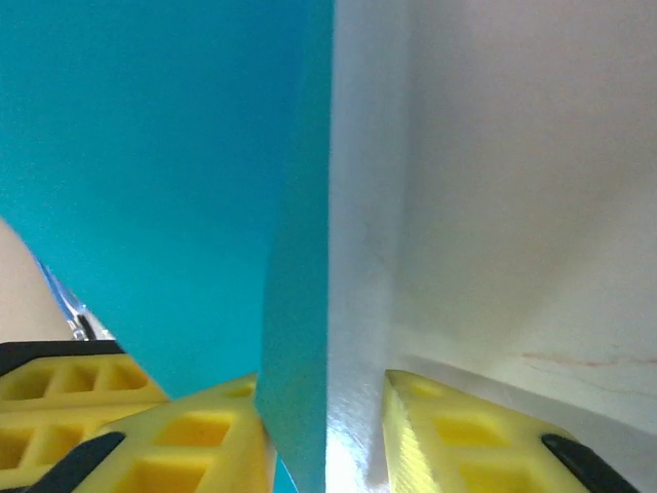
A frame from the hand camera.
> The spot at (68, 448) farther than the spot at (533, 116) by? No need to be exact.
About 3 centimetres
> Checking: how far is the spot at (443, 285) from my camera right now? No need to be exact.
About 9 centimetres
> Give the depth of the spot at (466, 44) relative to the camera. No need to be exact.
About 7 centimetres
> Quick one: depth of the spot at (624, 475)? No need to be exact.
About 8 centimetres
